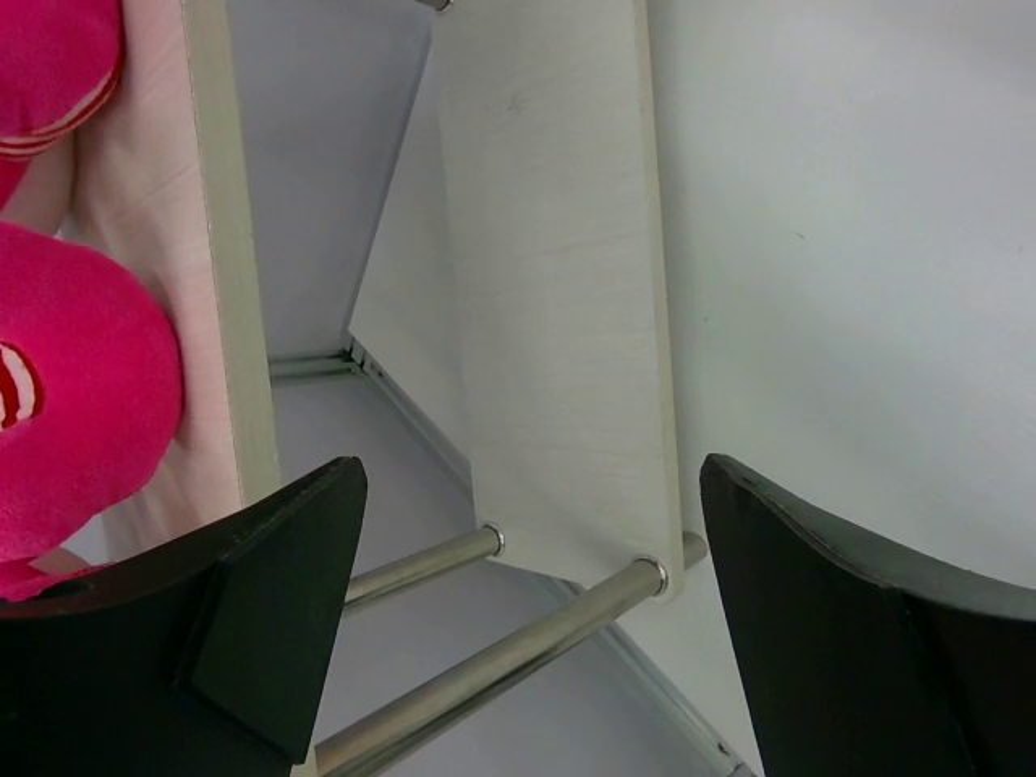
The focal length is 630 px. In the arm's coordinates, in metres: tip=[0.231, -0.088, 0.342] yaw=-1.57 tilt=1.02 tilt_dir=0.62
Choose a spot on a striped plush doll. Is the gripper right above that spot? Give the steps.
Striped plush doll: at (91, 389)
Going straight down, the gripper lands at: (904, 378)
Offset right in the picture ≈ -0.149 m
Offset up in the picture ≈ 0.014 m
Picture right, in the arm's axes = (cos(yaw), sin(yaw)) = (cos(-1.57), sin(-1.57)) = (0.001, -1.000)
Picture up, in the arm's axes = (-sin(yaw), cos(yaw)) = (1.000, 0.001)
Move = offset right * picture right + offset up * picture up = -0.149 * (0.001, -1.000) + 0.014 * (1.000, 0.001) = (0.014, 0.149) m
Goal = tip + move = (0.231, -0.088) + (0.014, 0.149) = (0.245, 0.061) m
Distance to move = sqrt(0.014^2 + 0.149^2) = 0.150 m
Lined up (within 0.02 m)? 0.150 >= 0.02, so no
